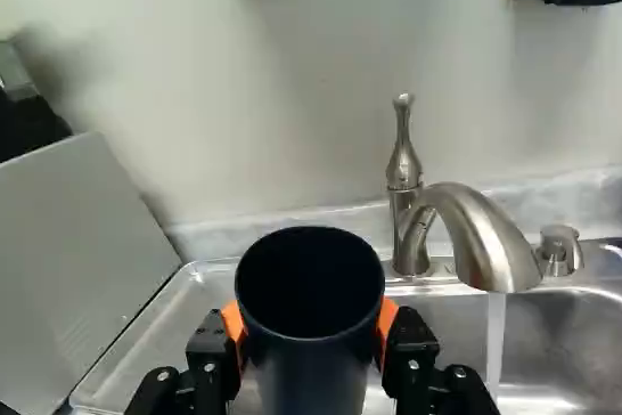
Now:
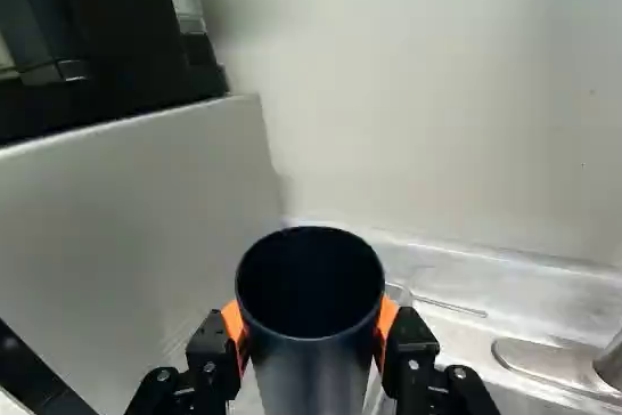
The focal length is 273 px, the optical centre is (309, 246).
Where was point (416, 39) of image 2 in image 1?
[203, 68]
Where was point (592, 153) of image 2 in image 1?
[343, 121]
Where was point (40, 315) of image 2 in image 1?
out of view
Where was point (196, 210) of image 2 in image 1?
[60, 232]
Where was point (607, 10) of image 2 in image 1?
[306, 25]
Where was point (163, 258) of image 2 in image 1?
[37, 275]
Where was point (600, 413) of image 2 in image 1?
[398, 294]
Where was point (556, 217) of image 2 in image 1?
[346, 170]
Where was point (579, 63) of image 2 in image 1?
[306, 64]
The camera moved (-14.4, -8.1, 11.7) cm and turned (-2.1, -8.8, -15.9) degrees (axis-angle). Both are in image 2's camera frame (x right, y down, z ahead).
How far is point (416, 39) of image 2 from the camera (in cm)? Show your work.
Same point in image 1: (203, 68)
Lens distortion: small
With the camera's turn undone = (203, 68) rotated by (2.1, 8.8, 15.9) degrees = (299, 43)
Disparity in x = 299 - 416 = -117 px
Pixels from centre = 299 - 309 = -10 px
Depth = (focal length × move right - pixels from centre × move ahead) / disparity = (273 × (-14.4) - (-10) × 11.7) / (-117) = (-3931.2 - (-117)) / (-117) = -3814.2 / (-117) = 32.6 cm
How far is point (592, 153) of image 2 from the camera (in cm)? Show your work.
Same point in image 1: (343, 121)
Lens distortion: too large to triangulate
Depth ≈ 30.1 cm
